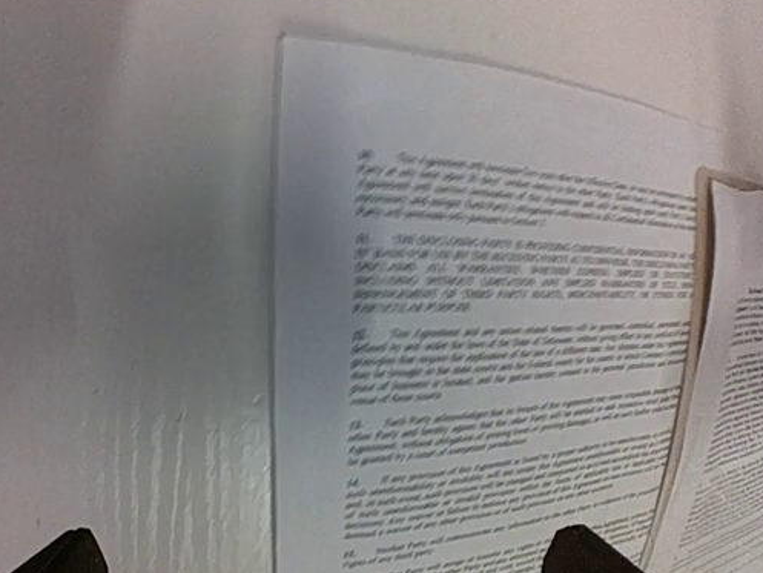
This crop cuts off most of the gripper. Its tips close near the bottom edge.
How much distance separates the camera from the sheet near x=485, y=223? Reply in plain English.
The sheet near x=485, y=223 sits 177 mm from the camera.

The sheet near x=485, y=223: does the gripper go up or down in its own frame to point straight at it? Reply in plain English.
The gripper should go up.

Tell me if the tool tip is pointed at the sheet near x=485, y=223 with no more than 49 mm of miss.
No

